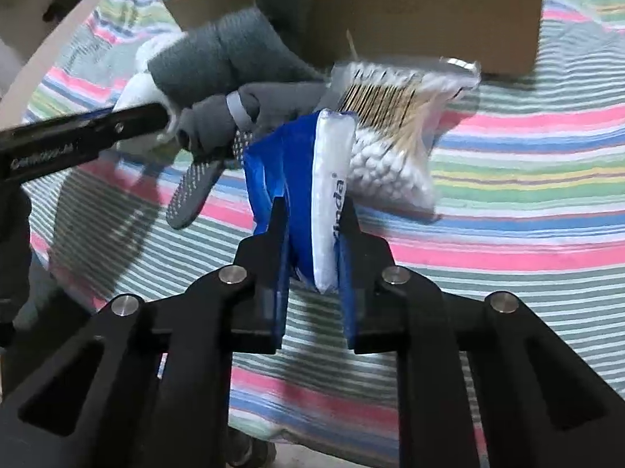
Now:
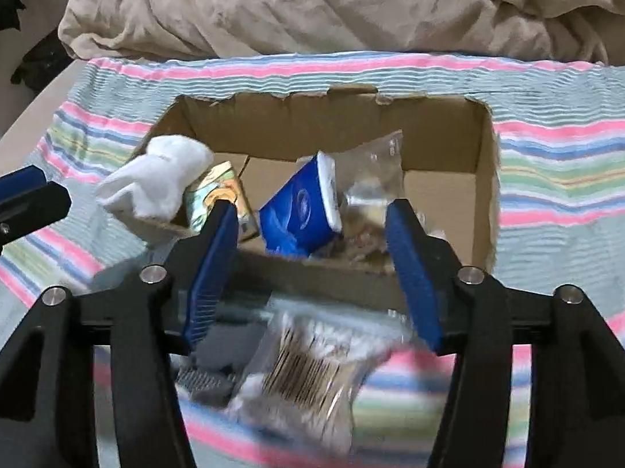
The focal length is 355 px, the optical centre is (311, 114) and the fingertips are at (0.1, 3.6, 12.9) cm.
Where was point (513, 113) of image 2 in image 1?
out of view
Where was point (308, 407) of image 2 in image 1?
[385, 135]
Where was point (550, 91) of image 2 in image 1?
out of view
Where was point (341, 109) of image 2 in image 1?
out of view
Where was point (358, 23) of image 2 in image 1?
out of view
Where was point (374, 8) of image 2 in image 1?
out of view
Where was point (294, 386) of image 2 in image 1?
[369, 114]
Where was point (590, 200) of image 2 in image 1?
[621, 22]
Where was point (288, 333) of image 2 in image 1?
[357, 73]
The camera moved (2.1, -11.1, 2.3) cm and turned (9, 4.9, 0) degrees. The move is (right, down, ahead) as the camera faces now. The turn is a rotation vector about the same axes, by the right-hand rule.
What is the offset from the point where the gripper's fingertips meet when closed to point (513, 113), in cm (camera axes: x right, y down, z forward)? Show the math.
Match in image 1: out of view, so can't triangulate
Estimated depth ≈ 26.8 cm
Right of the camera ≈ 17.2 cm
Down from the camera ≈ -0.1 cm
From the fingertips = (right, down, depth) - fingertips = (17.2, -0.1, 26.8) - (0.1, 3.6, 12.9) = (17.1, -3.7, 13.9) cm
If I closed now, would that point be between the fingertips? no
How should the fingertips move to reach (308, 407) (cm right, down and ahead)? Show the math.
Match in image 1: (385, 135)
Lens distortion: too large to triangulate
Estimated depth ≈ 12.9 cm
Right of the camera ≈ -0.2 cm
Down from the camera ≈ 14.3 cm
From the fingertips = (right, down, depth) - fingertips = (-0.2, 14.3, 12.9) - (0.1, 3.6, 12.9) = (-0.3, 10.7, 0.0) cm
If I closed now, would that point be between the fingertips? no
